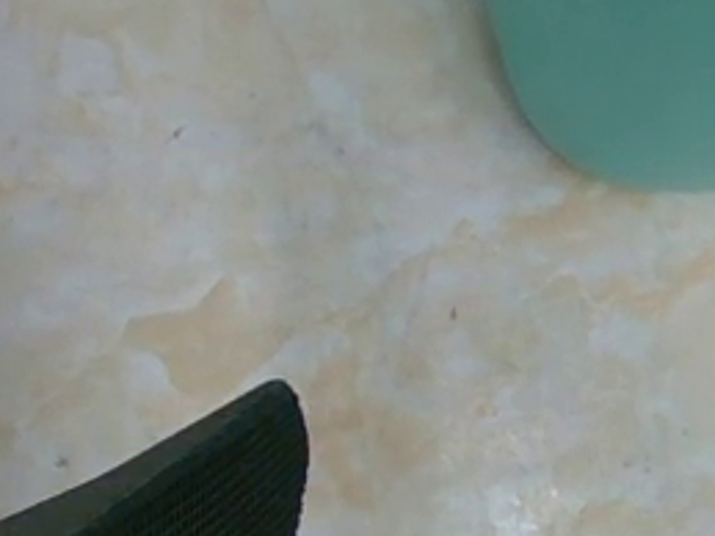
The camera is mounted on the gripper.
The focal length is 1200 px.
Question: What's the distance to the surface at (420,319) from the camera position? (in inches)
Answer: 13.9 inches or so.

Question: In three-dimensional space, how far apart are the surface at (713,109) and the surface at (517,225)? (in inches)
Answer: It's about 3.2 inches.

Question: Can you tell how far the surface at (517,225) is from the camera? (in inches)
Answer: The depth is 14.4 inches.

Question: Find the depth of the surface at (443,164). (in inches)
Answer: About 14.3 inches from the camera.

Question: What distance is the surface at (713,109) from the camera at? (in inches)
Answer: Depth: 12.0 inches.

